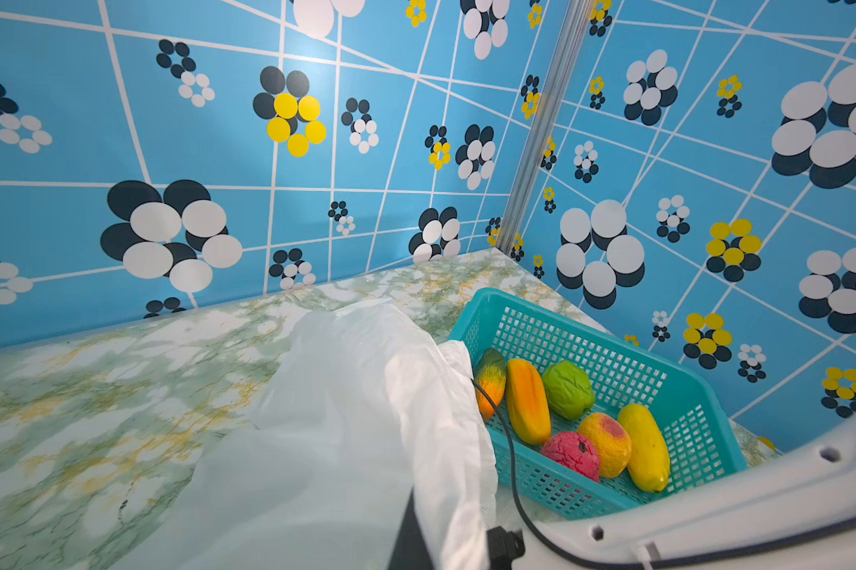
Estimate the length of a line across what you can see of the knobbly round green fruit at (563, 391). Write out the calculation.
Physical size ≈ 6.4 cm
Endpoints: (547, 398), (590, 381)
Size in the image = √((590 − 547)² + (398 − 381)²) = 46 px
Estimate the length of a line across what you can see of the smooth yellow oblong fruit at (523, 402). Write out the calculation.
Physical size ≈ 5.4 cm
Endpoints: (507, 405), (546, 398)
Size in the image = √((546 − 507)² + (405 − 398)²) = 40 px
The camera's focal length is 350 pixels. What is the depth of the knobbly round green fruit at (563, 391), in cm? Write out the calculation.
Depth = focal length × physical size ÷ size in the image = 350 × 6.4 ÷ 46 = 48.7 cm
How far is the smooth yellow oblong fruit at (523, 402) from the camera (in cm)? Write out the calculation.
Depth = focal length × physical size ÷ size in the image = 350 × 5.4 ÷ 40 = 47.3 cm
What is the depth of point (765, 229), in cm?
56.0
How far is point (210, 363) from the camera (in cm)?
46.6
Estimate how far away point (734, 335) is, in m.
0.613
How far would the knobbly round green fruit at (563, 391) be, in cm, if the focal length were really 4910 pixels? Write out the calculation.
Depth = focal length × physical size ÷ size in the image = 4910 × 6.4 ÷ 46 = 683.1 cm
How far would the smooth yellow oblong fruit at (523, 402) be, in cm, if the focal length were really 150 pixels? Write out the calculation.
Depth = focal length × physical size ÷ size in the image = 150 × 5.4 ÷ 40 = 20.2 cm
